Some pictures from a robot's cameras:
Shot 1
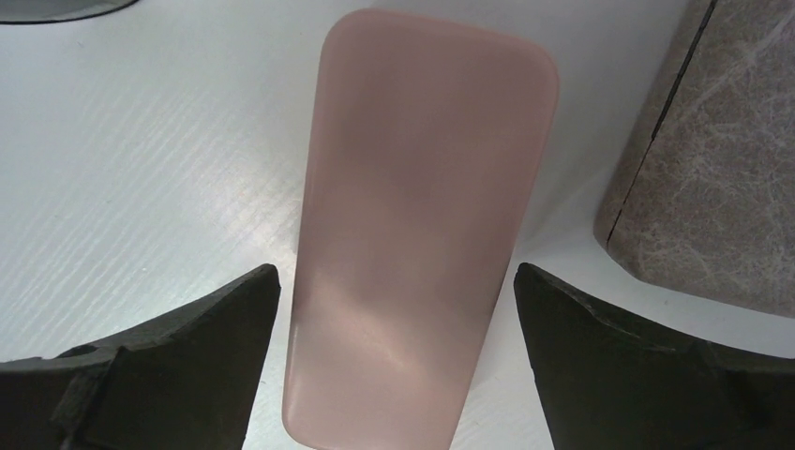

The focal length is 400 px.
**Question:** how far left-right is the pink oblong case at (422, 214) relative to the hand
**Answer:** 0.8 cm to the right

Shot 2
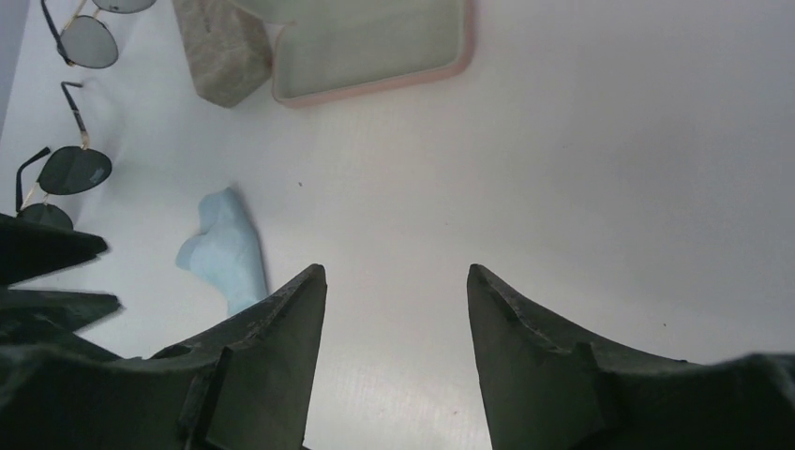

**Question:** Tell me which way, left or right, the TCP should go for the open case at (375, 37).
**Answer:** left

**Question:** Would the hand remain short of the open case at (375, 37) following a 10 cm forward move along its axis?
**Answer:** yes

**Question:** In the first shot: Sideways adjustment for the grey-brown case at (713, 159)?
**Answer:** 8.7 cm to the right

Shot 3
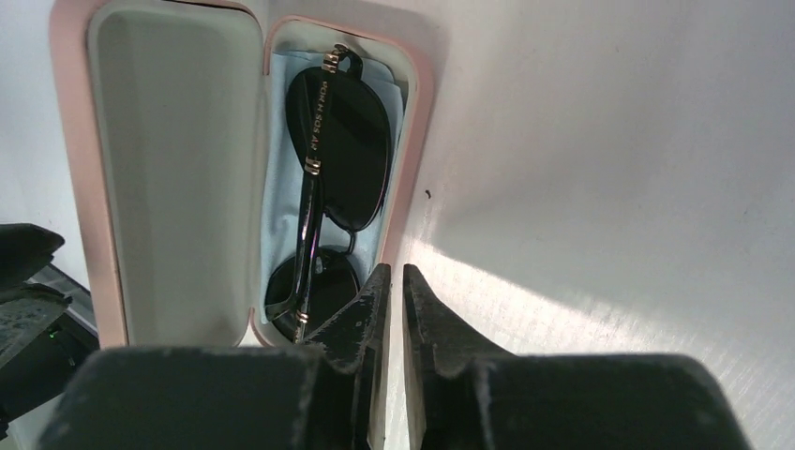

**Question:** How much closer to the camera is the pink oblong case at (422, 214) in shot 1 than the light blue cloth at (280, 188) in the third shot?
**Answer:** 4.7 cm

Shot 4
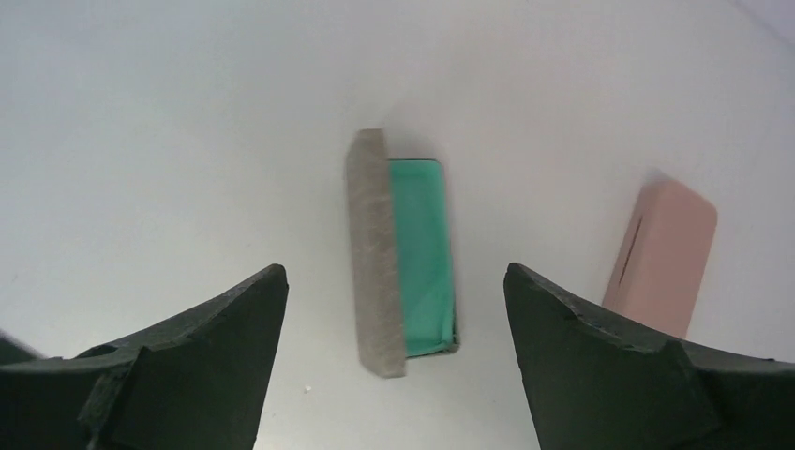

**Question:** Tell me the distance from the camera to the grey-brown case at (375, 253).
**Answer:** approximately 25.3 cm

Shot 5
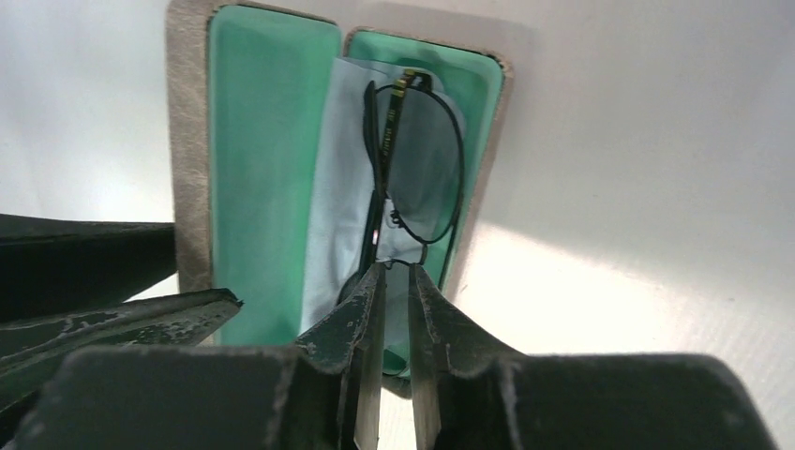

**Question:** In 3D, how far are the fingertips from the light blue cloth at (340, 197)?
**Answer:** approximately 4.8 cm

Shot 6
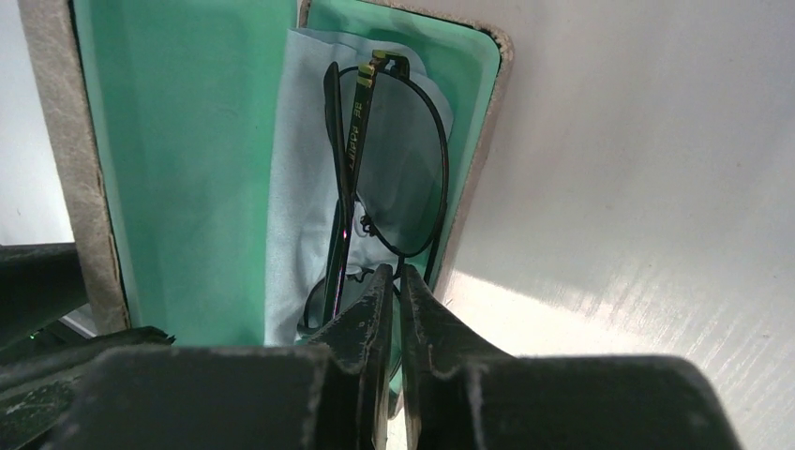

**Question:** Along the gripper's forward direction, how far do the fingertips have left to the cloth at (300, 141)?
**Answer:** approximately 3.0 cm

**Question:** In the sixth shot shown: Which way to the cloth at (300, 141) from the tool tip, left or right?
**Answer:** left

